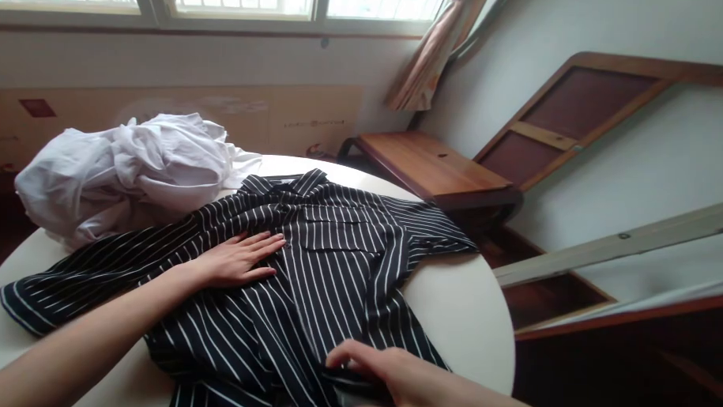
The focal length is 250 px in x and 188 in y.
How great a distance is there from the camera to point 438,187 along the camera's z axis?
1.180 m

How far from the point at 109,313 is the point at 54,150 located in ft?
1.232

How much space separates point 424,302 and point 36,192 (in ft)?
1.961

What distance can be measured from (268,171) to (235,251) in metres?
0.322

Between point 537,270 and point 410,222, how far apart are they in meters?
0.833

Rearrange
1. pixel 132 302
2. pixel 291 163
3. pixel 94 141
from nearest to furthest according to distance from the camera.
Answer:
pixel 132 302 → pixel 94 141 → pixel 291 163

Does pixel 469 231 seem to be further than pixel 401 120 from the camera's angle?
No

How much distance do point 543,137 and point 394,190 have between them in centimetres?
96.6

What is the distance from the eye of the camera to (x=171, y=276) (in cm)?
25.0

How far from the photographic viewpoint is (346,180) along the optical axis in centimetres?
60.6

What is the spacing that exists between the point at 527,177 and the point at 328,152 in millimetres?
1008

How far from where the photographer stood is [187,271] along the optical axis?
268 mm

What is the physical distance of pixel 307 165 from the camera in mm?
660

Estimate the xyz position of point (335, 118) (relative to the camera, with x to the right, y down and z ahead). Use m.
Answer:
(-0.165, -0.678, 1.573)

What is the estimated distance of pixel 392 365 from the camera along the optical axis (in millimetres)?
214

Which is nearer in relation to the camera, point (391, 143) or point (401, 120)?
point (391, 143)

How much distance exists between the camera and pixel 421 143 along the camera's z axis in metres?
1.515

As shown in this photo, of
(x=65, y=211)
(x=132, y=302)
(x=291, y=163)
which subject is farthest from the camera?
(x=291, y=163)

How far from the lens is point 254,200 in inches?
18.21

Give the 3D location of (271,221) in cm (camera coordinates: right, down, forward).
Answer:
(-16.1, 4.4, 43.3)

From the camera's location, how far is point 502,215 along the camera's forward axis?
56.10 inches

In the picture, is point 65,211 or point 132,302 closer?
point 132,302

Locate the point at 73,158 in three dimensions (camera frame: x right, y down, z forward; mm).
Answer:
(-446, -100, 286)
